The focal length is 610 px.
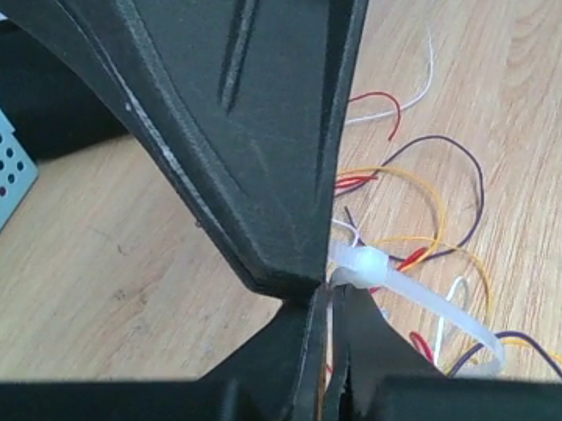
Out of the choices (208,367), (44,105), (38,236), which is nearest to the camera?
(208,367)

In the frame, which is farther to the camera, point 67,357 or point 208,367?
point 67,357

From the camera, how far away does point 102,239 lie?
1.549ft

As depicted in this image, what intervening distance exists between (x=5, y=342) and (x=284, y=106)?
37.5cm

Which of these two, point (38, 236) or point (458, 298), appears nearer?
point (458, 298)

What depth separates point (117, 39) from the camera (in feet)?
0.38

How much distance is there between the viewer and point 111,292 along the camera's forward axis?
428mm

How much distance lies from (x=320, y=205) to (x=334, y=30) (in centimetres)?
4.3

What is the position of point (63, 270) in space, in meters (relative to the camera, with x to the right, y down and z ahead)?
(-0.159, 0.044, 0.461)

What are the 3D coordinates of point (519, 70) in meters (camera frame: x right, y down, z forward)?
(0.180, -0.106, 0.449)

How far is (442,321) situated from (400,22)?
1.049 feet

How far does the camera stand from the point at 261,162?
11.5cm

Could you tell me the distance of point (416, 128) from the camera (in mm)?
443

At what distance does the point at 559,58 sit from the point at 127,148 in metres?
0.36

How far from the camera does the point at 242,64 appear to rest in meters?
0.12

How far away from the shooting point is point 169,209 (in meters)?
0.47

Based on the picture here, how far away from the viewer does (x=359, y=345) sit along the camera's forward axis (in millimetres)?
94

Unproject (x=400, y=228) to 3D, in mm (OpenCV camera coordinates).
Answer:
(76, 11, 383)

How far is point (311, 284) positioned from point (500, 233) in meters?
0.27

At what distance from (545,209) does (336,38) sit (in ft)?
0.88

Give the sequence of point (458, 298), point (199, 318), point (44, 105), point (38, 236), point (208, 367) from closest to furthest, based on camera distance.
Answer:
1. point (458, 298)
2. point (208, 367)
3. point (199, 318)
4. point (38, 236)
5. point (44, 105)

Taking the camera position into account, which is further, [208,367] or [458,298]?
[208,367]

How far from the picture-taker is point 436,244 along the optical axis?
364mm
